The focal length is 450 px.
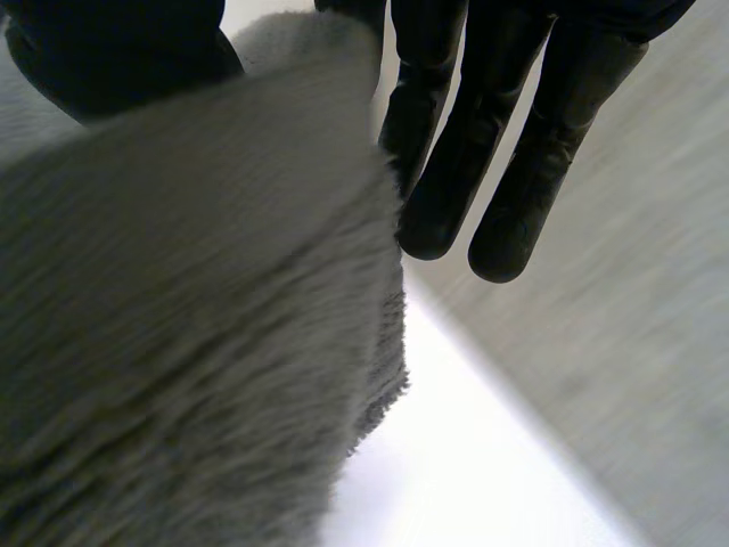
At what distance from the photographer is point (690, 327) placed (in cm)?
50.4

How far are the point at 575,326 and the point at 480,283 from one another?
14.3 centimetres

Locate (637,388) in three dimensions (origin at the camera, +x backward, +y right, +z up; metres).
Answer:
(-0.536, 0.333, -0.142)

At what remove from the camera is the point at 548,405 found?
587 millimetres

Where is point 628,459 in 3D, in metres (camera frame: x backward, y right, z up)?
(-0.541, 0.326, -0.231)

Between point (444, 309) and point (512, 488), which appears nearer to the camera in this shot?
point (512, 488)

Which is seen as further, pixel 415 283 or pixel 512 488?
pixel 415 283

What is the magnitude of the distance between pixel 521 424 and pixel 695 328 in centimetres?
22.3

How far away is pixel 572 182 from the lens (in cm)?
58.6

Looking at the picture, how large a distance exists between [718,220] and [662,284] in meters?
0.088

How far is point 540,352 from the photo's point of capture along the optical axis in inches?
23.98

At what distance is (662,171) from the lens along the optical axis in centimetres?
52.3

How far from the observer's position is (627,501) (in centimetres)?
51.8

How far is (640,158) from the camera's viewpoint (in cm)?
53.7

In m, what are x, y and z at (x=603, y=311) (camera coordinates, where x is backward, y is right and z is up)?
(-0.561, 0.305, -0.053)

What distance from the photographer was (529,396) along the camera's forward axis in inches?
22.76

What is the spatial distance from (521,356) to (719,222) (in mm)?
278

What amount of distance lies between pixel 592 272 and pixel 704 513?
290 mm

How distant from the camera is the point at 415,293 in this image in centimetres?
61.0

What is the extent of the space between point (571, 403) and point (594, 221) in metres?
0.238
